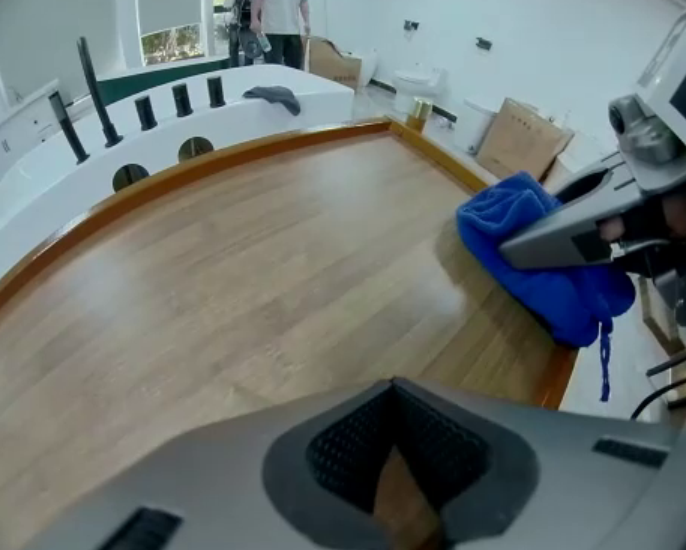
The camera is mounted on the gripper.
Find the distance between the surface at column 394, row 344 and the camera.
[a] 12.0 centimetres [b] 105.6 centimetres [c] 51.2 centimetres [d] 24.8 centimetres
[a] 12.0 centimetres
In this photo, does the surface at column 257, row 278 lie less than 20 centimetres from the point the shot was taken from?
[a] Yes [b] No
[a] Yes
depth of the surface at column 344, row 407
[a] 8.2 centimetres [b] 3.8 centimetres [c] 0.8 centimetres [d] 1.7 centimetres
[a] 8.2 centimetres
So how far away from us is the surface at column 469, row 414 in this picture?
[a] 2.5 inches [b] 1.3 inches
[a] 2.5 inches
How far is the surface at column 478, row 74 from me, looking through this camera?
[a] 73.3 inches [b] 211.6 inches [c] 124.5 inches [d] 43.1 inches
[a] 73.3 inches
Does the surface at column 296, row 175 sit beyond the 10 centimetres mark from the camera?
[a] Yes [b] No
[a] Yes
